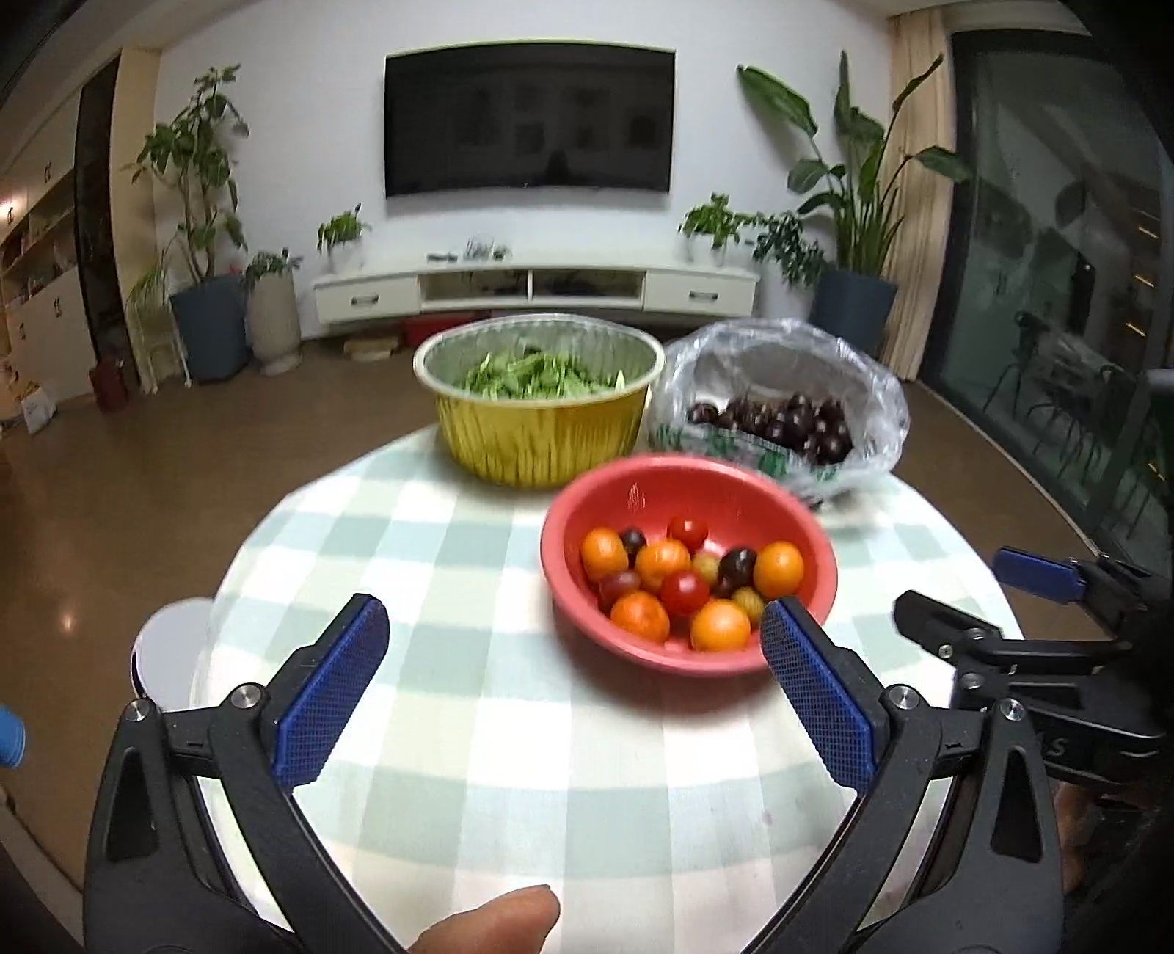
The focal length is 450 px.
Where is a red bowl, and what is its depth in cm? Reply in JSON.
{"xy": [642, 492], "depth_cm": 35.8}
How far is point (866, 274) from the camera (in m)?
1.680
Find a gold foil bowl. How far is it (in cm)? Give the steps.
Pixel: (511, 442)
Endpoints: (437, 405), (646, 395)
Size in pixels = √((646 − 437)² + (405 − 395)²) = 209 px
Actual size ≈ 18.5 cm
Depth = focal length × actual size ÷ size in pixels = 450 × 18.5 ÷ 209 = 39.8 cm
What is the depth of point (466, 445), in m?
0.404
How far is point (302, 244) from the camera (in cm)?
179.9
